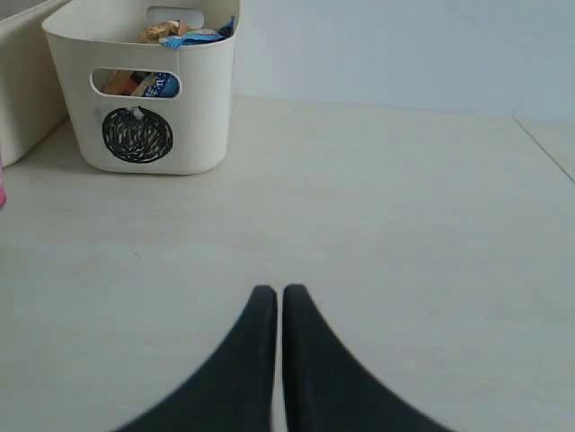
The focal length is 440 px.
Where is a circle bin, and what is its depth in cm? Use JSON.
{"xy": [176, 135], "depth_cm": 44.0}
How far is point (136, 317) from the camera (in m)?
0.33
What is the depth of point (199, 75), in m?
0.41
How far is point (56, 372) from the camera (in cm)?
28.8
